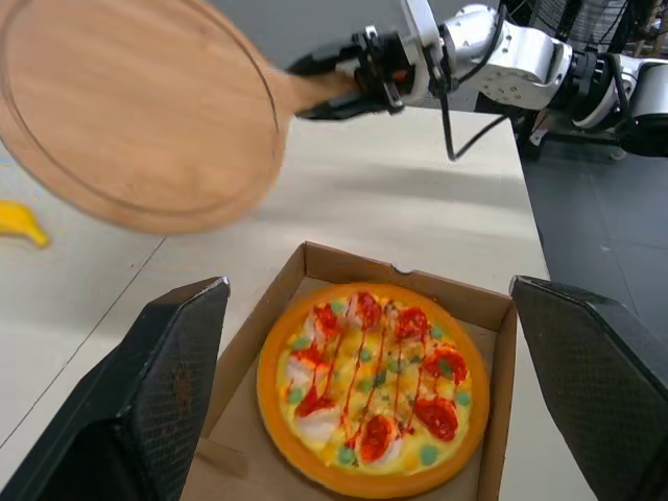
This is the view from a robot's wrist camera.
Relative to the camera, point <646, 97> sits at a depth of 0.353 m.
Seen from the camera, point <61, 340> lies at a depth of 0.342 m.
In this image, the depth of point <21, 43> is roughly 0.228 m.
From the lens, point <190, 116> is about 0.267 m away.
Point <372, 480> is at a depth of 0.248 m.
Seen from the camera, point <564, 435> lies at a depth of 0.083 m.
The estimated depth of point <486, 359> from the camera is 0.328 m.
